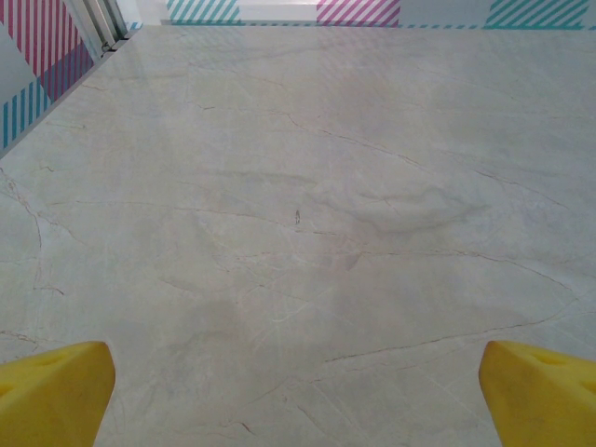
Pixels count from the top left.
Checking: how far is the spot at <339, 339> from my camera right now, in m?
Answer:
Close to 0.159 meters.
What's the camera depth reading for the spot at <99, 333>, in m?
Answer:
Approximately 0.168 meters.
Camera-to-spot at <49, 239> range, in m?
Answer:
Depth: 0.208 meters.
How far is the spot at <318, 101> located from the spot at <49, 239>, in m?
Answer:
Best guess: 0.206 meters.
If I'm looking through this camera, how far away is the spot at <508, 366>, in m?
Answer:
Close to 0.082 meters.
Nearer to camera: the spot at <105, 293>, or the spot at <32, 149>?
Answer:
That would be the spot at <105, 293>.
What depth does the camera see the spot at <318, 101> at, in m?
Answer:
It's about 0.285 meters away.
